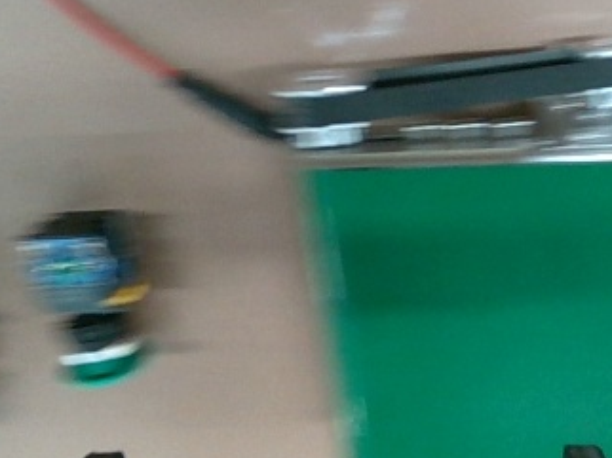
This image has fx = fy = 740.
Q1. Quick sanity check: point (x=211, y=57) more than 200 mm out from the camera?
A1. yep

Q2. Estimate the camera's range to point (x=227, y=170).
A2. 333 mm

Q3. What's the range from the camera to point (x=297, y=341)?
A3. 370 mm

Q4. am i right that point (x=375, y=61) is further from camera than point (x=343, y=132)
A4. yep

